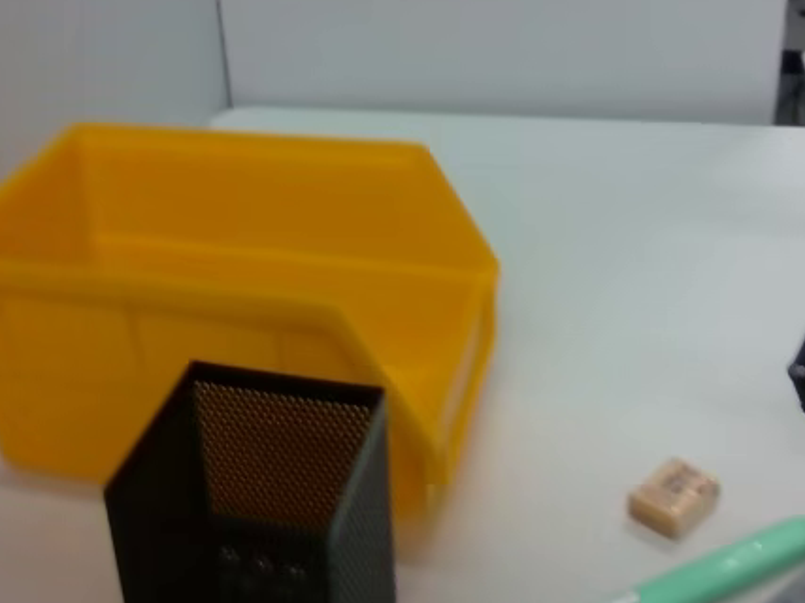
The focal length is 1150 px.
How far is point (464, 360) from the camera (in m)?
0.478
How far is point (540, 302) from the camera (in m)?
0.614
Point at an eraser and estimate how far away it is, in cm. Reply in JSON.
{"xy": [673, 498], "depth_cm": 45.8}
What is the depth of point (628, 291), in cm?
61.5
